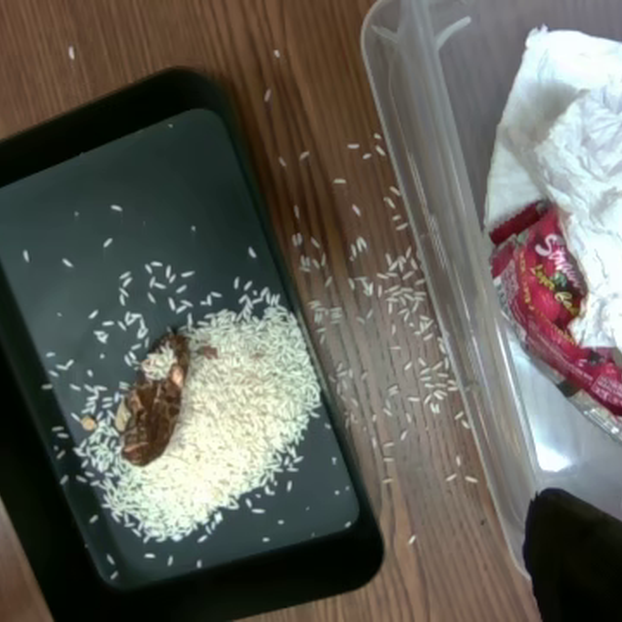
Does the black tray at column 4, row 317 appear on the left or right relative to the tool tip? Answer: left
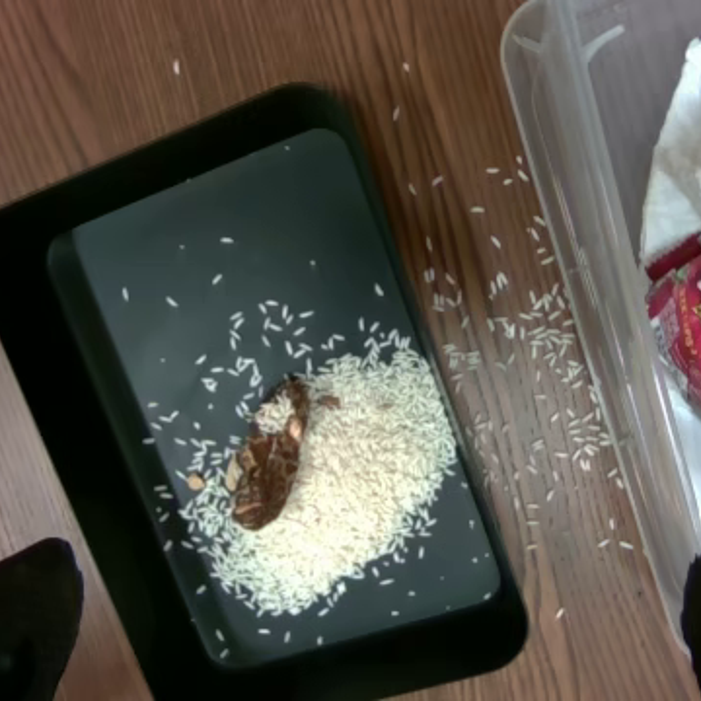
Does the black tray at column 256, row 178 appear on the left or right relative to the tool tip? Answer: left
